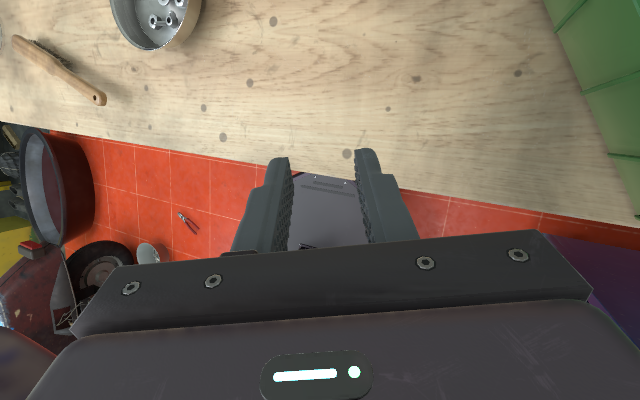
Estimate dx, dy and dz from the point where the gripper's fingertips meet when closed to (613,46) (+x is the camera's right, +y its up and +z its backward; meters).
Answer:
(0.184, 0.080, -0.029)

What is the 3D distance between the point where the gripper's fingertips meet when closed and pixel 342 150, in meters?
0.21

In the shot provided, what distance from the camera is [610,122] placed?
240 millimetres

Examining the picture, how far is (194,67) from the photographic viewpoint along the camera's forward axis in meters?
0.43

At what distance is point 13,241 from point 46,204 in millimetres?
574

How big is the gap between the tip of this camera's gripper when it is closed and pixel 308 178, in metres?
0.95

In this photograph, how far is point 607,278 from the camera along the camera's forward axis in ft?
2.19

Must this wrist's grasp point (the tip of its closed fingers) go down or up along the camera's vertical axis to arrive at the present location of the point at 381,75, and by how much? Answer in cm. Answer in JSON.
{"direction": "up", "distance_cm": 12.0}

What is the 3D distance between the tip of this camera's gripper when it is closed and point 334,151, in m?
0.21

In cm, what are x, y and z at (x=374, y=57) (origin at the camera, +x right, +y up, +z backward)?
(6.0, 15.6, -33.3)

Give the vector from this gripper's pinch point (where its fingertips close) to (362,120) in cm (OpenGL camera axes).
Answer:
(4.8, 7.6, -18.8)

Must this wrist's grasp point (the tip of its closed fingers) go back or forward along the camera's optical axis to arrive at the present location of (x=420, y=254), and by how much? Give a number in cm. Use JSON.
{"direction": "back", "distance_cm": 9.0}

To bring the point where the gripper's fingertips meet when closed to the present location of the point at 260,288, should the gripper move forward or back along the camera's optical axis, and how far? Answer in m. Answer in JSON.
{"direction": "back", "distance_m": 0.093}

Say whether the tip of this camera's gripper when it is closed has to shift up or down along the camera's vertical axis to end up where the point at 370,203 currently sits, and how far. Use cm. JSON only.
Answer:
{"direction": "down", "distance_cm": 1.8}

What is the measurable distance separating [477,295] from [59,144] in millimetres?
2543

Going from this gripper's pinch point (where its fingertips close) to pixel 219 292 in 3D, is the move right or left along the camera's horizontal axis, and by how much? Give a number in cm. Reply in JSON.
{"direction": "left", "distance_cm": 2.5}

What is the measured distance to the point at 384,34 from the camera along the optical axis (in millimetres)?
324

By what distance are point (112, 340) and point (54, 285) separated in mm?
2021

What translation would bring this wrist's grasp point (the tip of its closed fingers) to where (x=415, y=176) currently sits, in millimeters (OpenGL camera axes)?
(105, 10, -176)

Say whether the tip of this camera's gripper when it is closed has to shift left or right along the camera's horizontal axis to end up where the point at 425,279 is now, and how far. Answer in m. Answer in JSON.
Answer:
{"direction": "right", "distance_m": 0.021}
